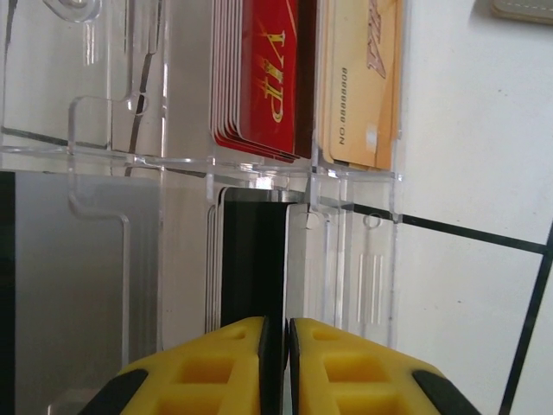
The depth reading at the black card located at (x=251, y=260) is 91 mm.
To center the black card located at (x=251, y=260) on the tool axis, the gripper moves 8 mm left and 20 mm up.
